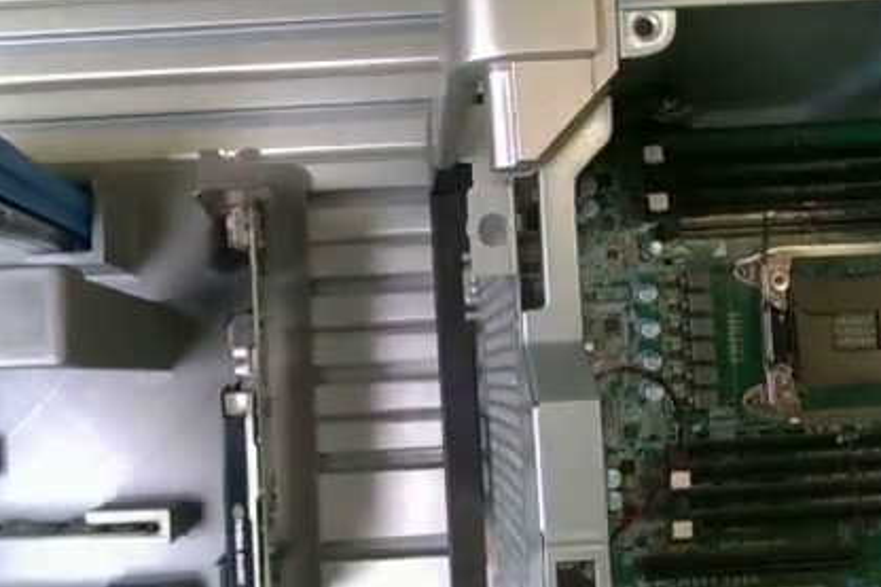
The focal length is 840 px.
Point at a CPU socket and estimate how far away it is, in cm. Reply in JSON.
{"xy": [862, 321], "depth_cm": 36.1}
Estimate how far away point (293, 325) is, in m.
0.379
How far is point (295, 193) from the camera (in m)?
0.383
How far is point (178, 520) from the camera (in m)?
0.356
